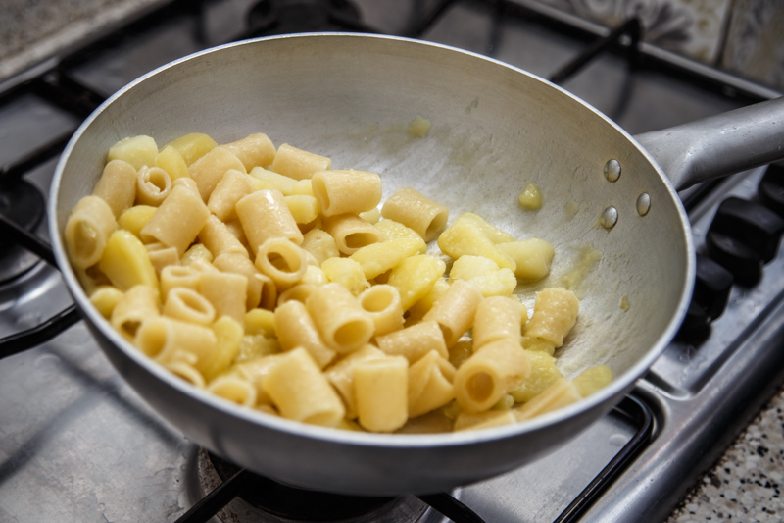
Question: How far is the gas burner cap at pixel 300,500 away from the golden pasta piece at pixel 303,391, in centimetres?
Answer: 6.3

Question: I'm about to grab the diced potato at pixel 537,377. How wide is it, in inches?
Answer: 0.6

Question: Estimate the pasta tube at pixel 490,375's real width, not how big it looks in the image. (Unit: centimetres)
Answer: 1.9

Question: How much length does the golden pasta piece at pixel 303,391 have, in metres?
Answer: 0.030

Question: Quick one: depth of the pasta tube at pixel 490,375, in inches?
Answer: 16.7

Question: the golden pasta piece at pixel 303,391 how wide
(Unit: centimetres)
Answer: 2.1

